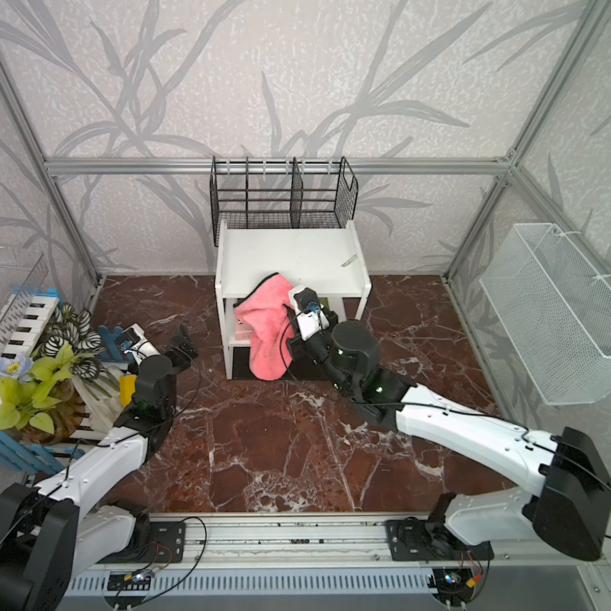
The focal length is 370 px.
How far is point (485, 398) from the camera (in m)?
0.957
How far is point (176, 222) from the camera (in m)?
1.128
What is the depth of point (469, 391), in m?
0.971
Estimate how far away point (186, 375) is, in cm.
100.1
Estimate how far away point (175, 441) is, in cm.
88.8
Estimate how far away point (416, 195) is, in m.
1.064
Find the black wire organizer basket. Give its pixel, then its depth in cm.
(307, 190), 104.1 cm
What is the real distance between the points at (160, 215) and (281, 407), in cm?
64.6
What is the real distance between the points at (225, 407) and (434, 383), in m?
0.554
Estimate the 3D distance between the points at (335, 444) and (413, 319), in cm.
47.0
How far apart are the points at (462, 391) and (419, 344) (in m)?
0.164
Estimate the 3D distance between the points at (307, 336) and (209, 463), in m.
0.419
